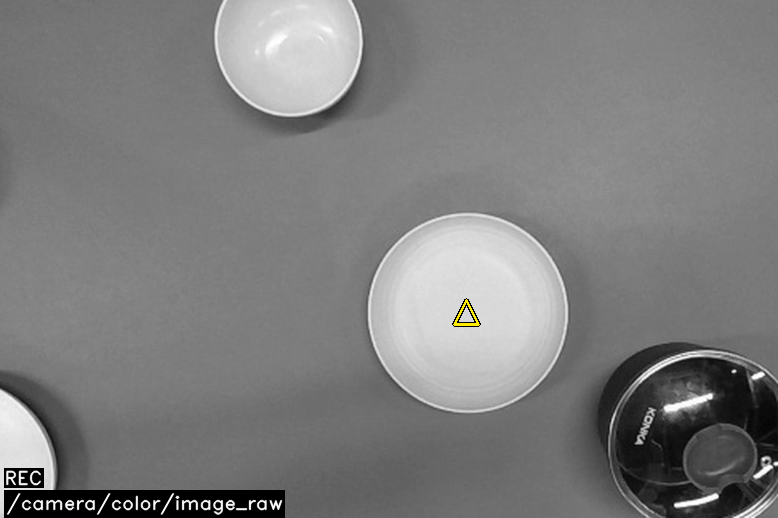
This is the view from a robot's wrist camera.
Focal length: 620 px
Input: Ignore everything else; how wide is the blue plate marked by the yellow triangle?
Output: Around 20.1 centimeters, I'd say.
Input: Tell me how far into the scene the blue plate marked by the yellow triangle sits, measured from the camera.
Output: The camera is 63.8 centimeters from the blue plate marked by the yellow triangle.
